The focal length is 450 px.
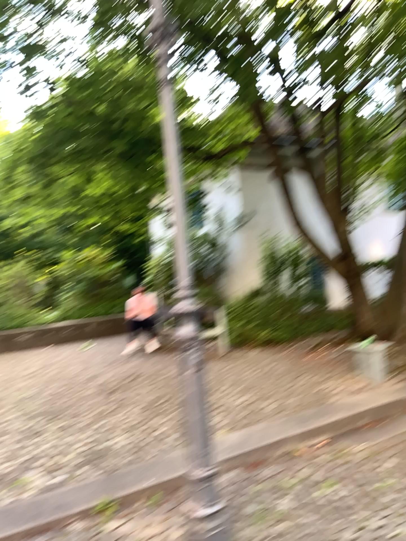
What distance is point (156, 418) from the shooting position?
4141 millimetres

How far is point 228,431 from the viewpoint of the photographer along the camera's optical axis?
380cm

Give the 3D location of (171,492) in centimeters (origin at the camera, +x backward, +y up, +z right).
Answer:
(-288, -145, -20)

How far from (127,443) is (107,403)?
119cm

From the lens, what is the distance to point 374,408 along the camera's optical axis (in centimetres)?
444

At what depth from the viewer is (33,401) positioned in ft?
16.3

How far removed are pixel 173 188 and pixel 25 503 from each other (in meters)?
2.07

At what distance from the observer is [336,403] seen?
4.42 meters

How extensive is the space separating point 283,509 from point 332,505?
30 cm

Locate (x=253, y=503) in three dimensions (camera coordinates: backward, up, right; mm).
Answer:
(-2721, -1433, 311)

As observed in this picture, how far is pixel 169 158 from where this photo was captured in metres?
2.12

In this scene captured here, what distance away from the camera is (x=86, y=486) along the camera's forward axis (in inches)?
114

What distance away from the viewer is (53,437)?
382cm

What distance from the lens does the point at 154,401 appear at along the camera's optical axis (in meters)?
4.66

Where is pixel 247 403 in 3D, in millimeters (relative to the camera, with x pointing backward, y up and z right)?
(-4504, -1384, 451)

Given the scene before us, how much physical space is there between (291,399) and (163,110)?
3.40 metres
